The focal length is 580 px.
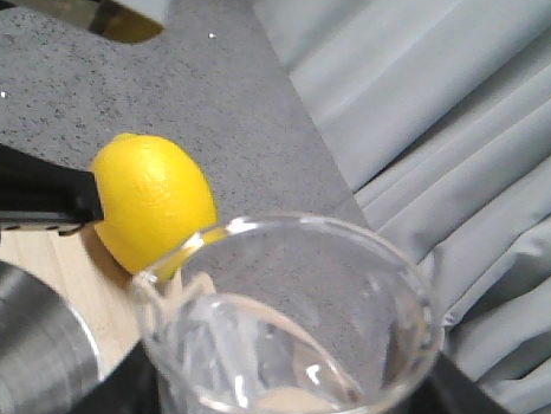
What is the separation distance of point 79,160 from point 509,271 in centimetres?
40.0

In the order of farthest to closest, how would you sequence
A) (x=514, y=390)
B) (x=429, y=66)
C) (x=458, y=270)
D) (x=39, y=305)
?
(x=429, y=66) → (x=458, y=270) → (x=514, y=390) → (x=39, y=305)

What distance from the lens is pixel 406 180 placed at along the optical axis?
64.2cm

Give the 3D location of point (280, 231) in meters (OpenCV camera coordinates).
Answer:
(0.001, 0.005, 0.110)

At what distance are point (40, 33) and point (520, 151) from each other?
1.436ft

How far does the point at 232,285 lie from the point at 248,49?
63.8cm

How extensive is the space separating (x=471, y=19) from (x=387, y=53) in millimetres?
108

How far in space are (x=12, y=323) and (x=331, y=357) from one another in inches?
2.57

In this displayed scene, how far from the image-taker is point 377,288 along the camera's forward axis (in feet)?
0.349

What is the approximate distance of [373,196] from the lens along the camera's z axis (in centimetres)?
67.3

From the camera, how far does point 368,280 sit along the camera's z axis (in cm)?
10.8

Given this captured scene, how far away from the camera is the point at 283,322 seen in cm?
11.6

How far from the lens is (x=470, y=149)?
23.49 inches

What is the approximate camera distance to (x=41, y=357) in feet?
0.393

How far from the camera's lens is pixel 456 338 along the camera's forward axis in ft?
1.975

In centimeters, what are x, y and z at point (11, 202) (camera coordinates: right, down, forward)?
(-7.7, -0.1, 17.3)

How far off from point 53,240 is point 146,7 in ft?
0.648

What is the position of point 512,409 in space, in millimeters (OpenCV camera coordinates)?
(227, 194, 550)

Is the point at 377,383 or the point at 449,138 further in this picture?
the point at 449,138

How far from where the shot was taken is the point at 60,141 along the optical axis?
1.244 ft

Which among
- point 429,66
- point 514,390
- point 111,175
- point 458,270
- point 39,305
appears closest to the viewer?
point 39,305

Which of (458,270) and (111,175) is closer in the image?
(111,175)
